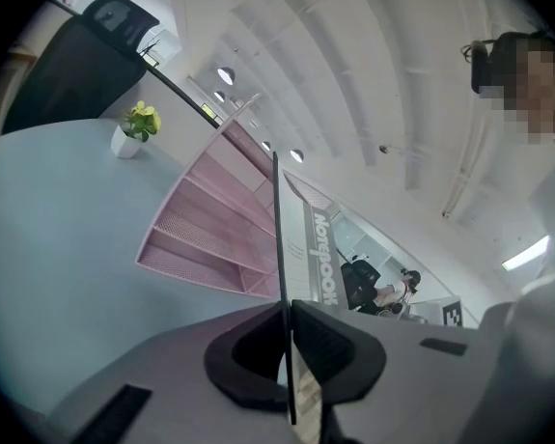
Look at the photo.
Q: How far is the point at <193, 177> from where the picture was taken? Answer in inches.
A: I'd estimate 6.1 in.
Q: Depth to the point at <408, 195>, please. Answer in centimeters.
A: 270.2 cm, roughly.
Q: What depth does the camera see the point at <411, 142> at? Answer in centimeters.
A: Its depth is about 190.6 cm.
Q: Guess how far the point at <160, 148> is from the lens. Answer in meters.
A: 0.527 m, roughly.
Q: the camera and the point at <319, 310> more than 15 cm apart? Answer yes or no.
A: No.
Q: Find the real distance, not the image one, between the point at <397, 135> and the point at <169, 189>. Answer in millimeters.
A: Around 3606 mm.
